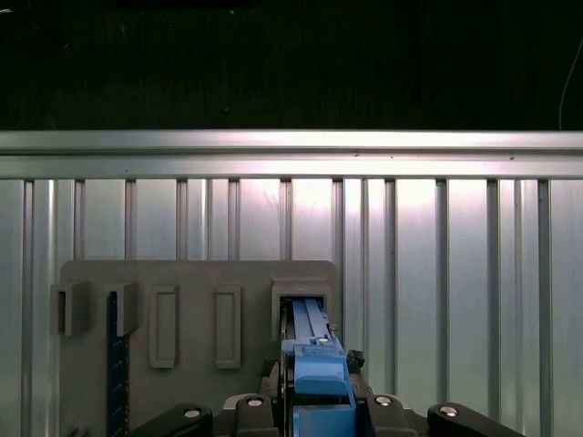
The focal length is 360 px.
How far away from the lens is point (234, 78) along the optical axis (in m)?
1.08

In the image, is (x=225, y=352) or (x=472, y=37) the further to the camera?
(x=472, y=37)

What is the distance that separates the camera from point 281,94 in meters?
1.08

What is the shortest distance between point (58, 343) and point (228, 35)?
1048mm

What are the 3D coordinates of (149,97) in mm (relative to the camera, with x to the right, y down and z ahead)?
(-428, -376, 1080)

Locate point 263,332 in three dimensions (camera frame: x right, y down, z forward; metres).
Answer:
(-0.020, 0.080, 0.262)

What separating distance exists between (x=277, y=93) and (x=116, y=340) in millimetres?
959

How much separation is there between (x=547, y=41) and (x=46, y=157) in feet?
4.50

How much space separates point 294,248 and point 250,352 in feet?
0.27

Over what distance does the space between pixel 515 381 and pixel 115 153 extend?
35.2 cm

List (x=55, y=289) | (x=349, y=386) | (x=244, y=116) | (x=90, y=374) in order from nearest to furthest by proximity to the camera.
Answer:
(x=349, y=386) → (x=55, y=289) → (x=90, y=374) → (x=244, y=116)

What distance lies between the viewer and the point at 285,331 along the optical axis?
0.20m

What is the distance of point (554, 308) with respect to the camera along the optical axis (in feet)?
0.90

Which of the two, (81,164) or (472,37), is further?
(472,37)

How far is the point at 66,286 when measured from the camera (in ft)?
0.80

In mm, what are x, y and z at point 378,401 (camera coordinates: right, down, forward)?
(26, 53, 106)

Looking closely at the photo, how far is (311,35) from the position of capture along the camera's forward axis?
1.08 metres

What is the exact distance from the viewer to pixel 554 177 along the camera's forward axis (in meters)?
0.28

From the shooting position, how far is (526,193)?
27.4 cm

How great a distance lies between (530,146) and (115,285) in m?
0.32

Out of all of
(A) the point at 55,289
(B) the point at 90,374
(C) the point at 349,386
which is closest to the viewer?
(C) the point at 349,386

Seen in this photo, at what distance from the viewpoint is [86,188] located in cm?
27.2
